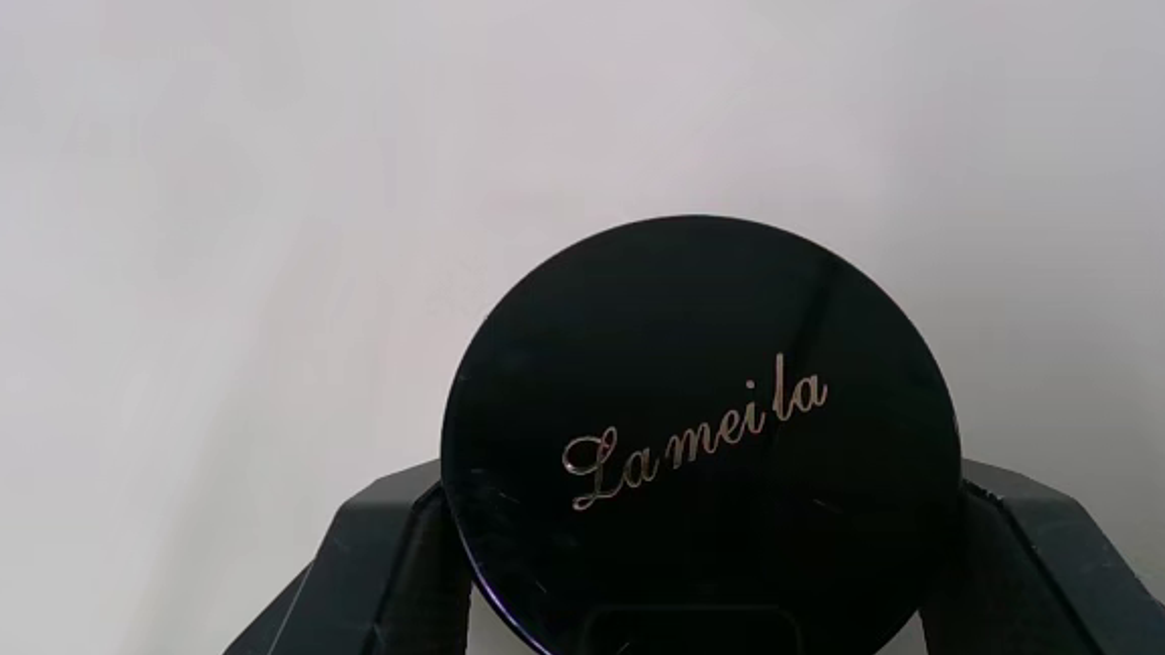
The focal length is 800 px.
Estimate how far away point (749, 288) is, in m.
0.081
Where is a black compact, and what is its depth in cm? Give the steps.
Location: (704, 476)
Endpoints: (467, 548), (940, 376)
Span in pixels = √((940 - 467)² + (548 - 376)²) = 503 px
Real span ≈ 4.9 cm
Distance from the camera = focal length × real span / span in pixels = 800 × 4.9 / 503 = 7.8 cm
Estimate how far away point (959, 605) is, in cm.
7.9
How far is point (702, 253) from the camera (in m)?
0.083
